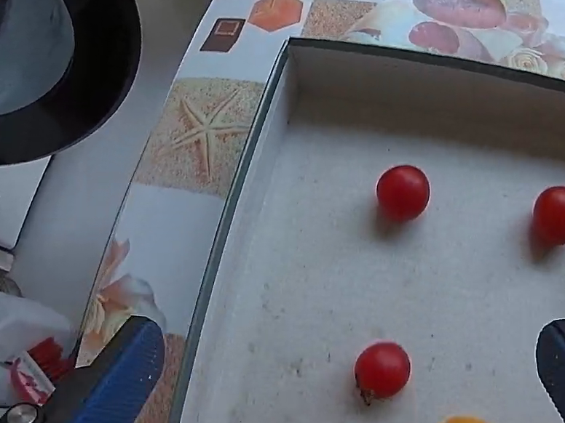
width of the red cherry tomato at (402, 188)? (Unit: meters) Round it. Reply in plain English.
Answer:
Around 0.02 m across.
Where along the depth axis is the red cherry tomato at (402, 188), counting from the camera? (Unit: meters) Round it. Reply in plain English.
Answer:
The camera is 0.17 m from the red cherry tomato at (402, 188).
